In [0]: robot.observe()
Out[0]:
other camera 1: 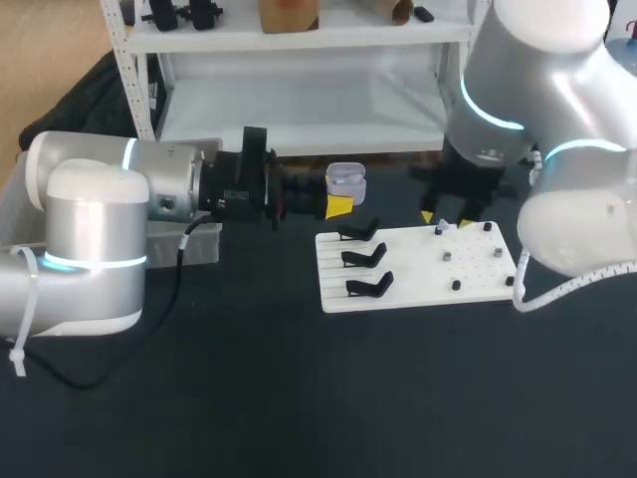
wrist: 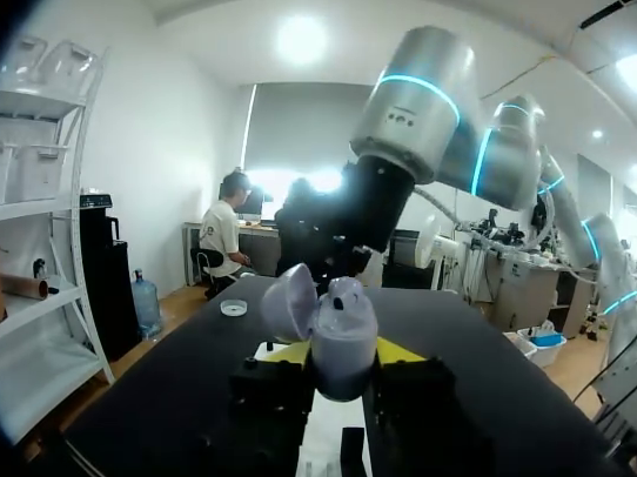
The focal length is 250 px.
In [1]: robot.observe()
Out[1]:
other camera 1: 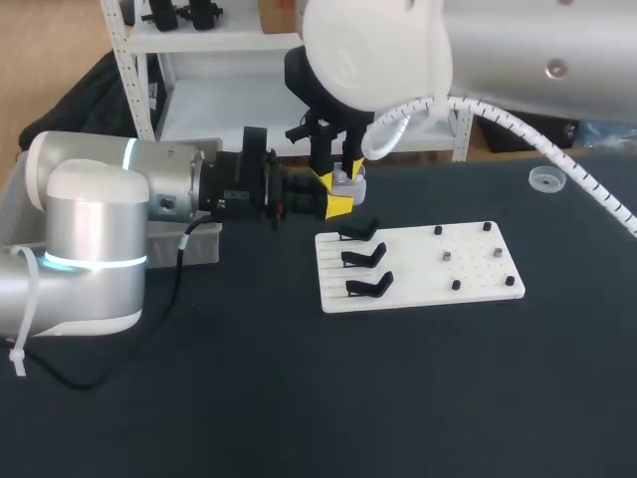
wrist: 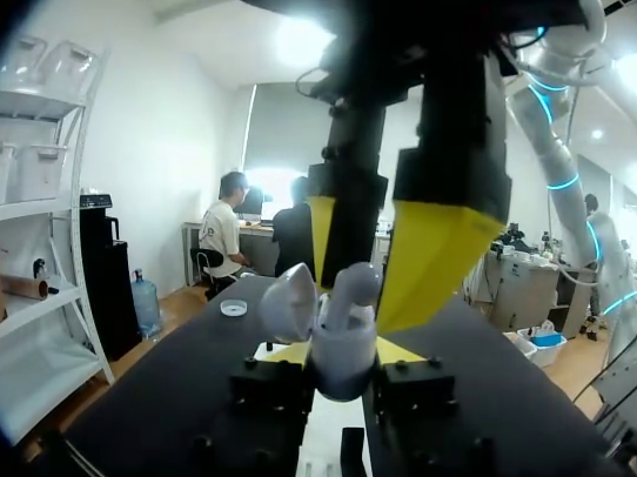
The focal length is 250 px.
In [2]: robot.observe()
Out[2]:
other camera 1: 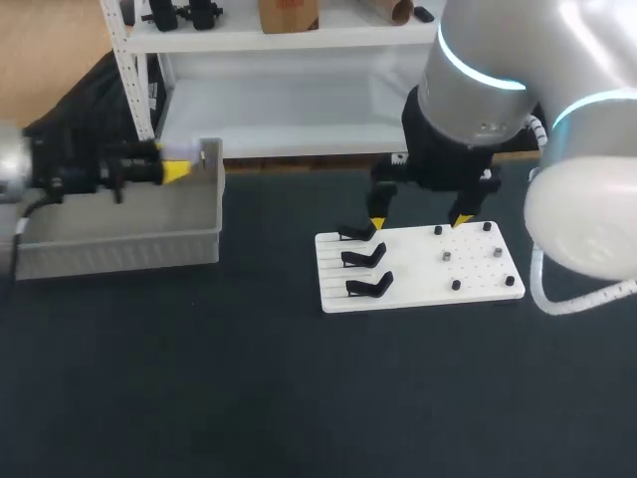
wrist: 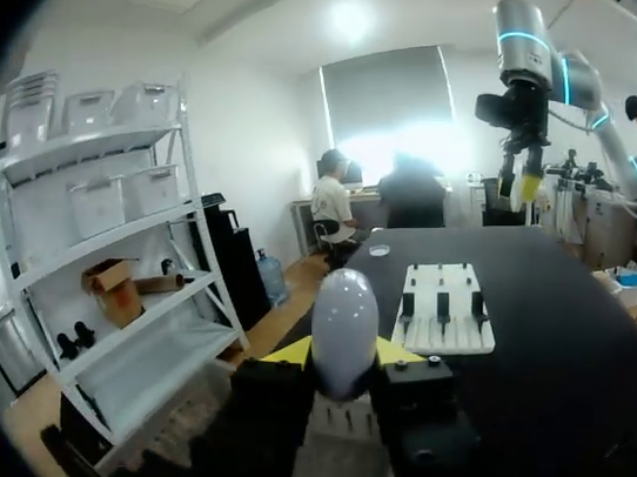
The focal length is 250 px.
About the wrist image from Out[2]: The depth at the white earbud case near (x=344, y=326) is 0.08 m.
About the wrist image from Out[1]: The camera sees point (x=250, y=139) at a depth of 2.85 m.
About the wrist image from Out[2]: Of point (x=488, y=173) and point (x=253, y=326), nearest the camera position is point (x=253, y=326).
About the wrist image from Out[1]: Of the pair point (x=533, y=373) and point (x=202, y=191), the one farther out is point (x=202, y=191).
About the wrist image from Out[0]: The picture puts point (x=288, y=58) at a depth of 2.10 m.
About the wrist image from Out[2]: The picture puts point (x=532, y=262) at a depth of 0.44 m.
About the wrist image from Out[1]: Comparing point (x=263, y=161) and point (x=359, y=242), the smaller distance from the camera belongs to point (x=359, y=242).
